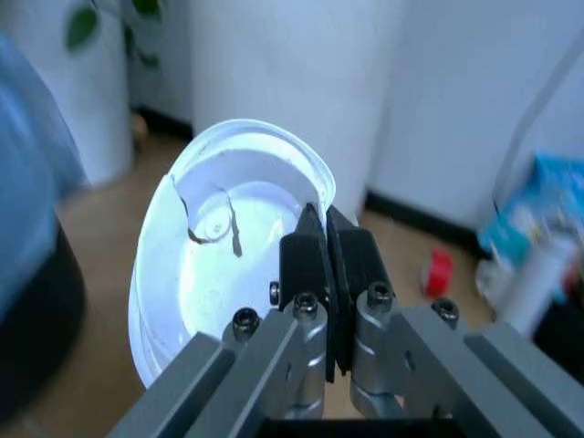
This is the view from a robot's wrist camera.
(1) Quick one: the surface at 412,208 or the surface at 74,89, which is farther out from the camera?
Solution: The surface at 412,208
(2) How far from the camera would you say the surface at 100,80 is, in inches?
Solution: 33.0 inches
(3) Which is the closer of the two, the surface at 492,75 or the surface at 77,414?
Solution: The surface at 77,414
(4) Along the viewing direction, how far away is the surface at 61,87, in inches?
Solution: 30.6 inches
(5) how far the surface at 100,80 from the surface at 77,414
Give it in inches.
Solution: 26.5 inches
